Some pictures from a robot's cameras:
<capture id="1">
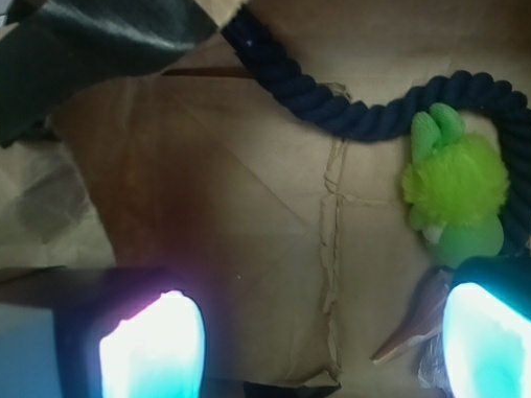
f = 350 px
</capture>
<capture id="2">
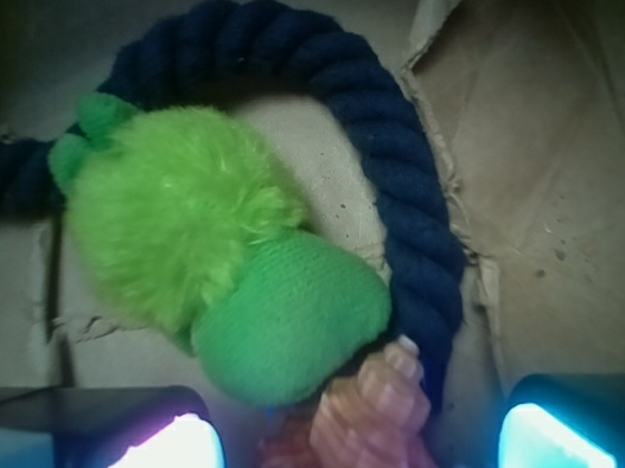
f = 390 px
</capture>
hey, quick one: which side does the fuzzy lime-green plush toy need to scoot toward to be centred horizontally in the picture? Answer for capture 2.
right
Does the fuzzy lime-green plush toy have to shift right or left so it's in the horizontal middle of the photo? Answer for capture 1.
left
